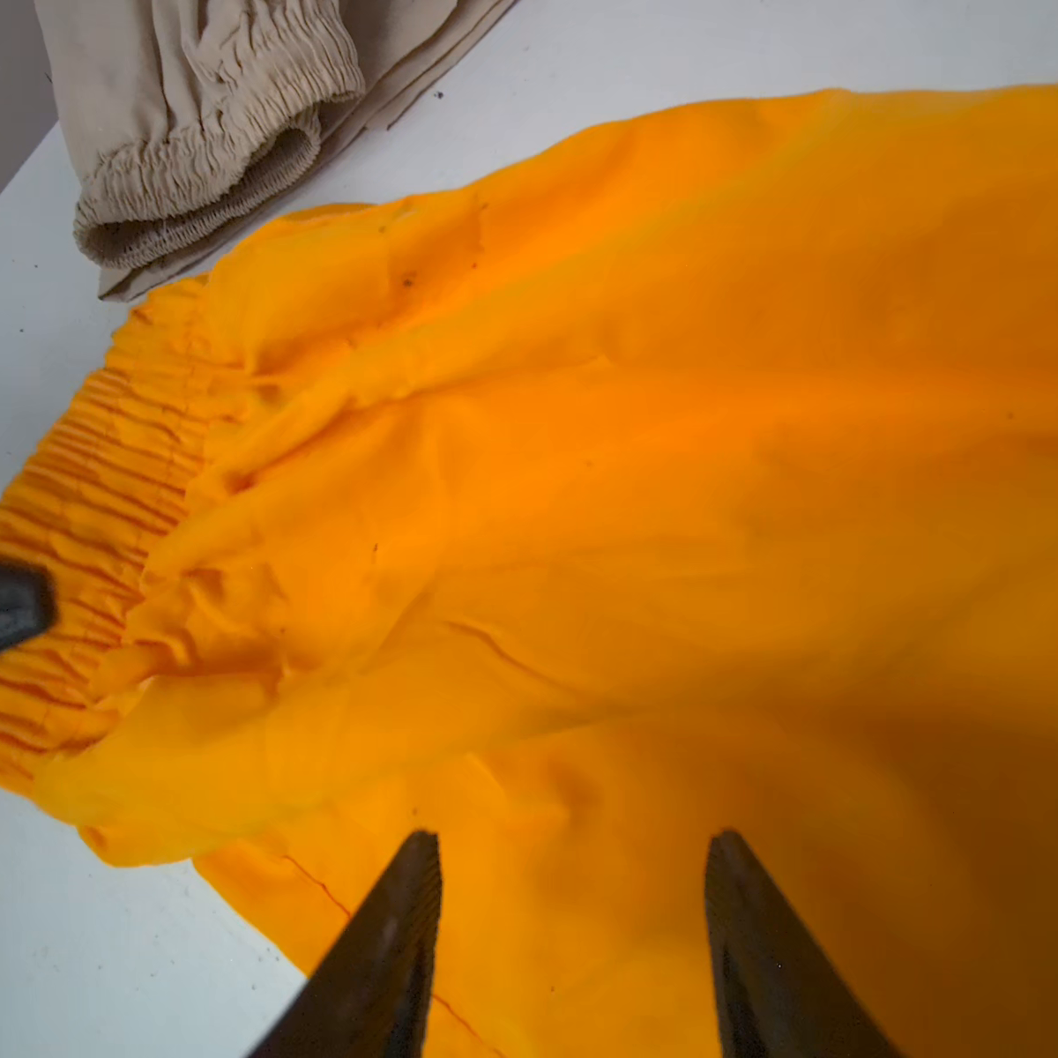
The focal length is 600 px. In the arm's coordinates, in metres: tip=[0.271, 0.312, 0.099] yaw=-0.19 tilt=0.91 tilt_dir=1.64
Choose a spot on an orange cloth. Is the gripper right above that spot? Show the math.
Orange cloth: pixel (819, 472)
Spot straight below the gripper: (637, 833)
Gap right in the image ≈ 0.054 m
Gap up in the image ≈ 0.084 m
Image right, in the arm's axes = (cos(yaw), sin(yaw)) = (cos(-0.19), sin(-0.19)) = (0.982, -0.189)
Image up, in the arm's axes = (-sin(yaw), cos(yaw)) = (0.189, 0.982)
Move = gap right × image right + gap up × image up = 0.054 × (0.982, -0.189) + 0.084 × (0.189, 0.982) = (0.069, 0.072) m
New position = tip + move = (0.271, 0.312) + (0.069, 0.072) = (0.340, 0.384) m
Length of the move = √(0.069² + 0.072²) = 0.100 m
Lined up (within 0.02 m)? 0.100 ≥ 0.02, so no
